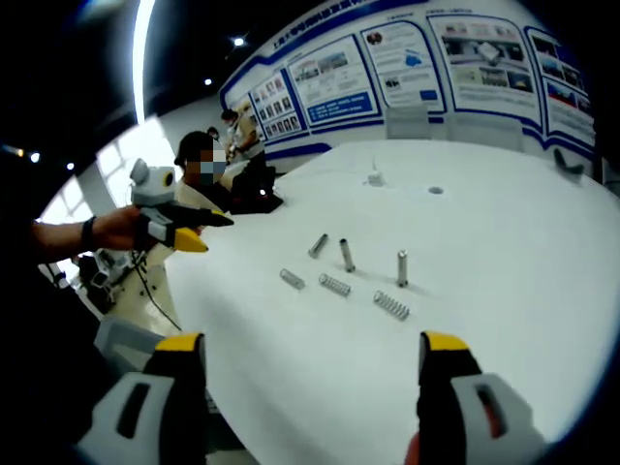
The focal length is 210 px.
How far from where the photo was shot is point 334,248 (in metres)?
0.374

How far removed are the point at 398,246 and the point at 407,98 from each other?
204.3 cm

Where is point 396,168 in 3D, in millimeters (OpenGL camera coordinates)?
(274, 237, -599)

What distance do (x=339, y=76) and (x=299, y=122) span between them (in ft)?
3.432

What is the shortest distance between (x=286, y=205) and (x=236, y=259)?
23.9 centimetres

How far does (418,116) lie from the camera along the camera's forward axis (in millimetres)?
1425

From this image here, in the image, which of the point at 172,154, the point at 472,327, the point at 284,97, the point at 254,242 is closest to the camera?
the point at 472,327

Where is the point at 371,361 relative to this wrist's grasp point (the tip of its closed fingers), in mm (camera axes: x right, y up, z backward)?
(60, -73, -64)

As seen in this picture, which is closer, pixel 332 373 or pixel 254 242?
pixel 332 373

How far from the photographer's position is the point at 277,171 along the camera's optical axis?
153.71 inches

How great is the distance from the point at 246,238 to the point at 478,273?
512 mm

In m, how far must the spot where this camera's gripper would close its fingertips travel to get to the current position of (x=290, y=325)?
0.154

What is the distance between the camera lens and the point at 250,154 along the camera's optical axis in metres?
2.297

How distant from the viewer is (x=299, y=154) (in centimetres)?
317.6

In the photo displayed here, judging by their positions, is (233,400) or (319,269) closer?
(233,400)

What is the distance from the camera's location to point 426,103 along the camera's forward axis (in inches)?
55.94

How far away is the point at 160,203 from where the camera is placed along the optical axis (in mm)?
249

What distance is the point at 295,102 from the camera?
2.468 meters

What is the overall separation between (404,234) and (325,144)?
2.733m

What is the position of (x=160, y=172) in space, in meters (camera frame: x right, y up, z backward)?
(-0.230, 0.101, -0.230)

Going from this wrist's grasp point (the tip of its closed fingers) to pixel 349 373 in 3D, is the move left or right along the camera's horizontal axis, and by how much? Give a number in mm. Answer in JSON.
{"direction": "right", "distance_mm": 35}

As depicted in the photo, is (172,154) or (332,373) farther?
(172,154)

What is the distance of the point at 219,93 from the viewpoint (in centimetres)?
341.6

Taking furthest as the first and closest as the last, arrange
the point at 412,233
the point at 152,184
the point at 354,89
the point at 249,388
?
the point at 354,89 → the point at 412,233 → the point at 152,184 → the point at 249,388

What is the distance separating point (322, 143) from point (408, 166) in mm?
2436

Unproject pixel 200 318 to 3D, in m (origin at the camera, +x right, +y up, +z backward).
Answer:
(-0.215, -0.149, -0.324)

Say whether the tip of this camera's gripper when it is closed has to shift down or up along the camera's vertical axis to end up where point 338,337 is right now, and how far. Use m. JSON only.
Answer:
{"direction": "down", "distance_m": 0.058}
